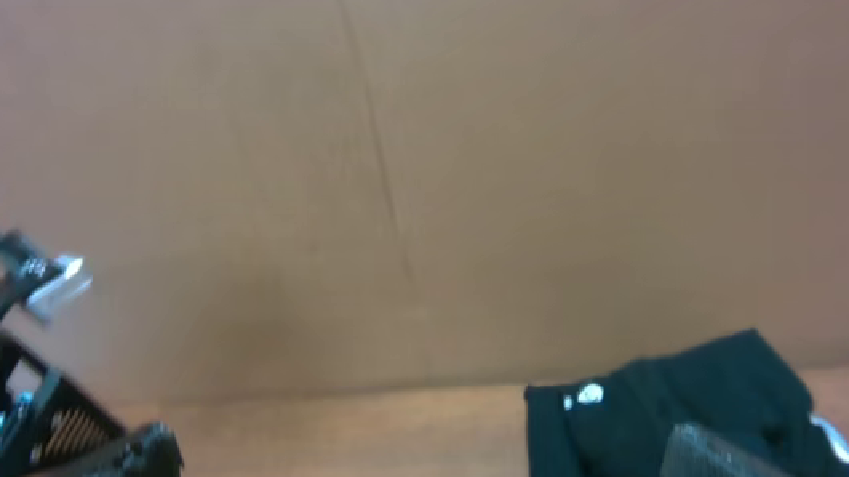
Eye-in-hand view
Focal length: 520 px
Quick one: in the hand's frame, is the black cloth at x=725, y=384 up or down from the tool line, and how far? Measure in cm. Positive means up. -21.2
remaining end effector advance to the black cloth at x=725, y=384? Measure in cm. 29.4
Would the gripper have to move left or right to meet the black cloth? right
